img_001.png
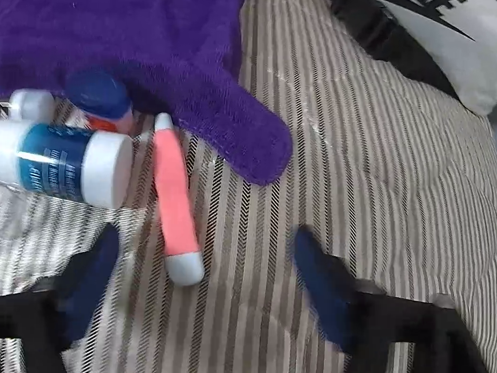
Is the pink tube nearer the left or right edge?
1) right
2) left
2
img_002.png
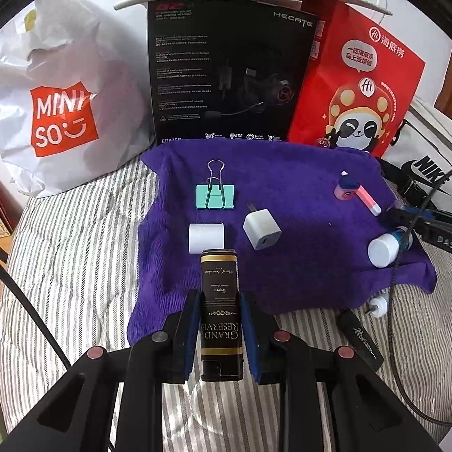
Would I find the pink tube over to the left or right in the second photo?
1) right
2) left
1
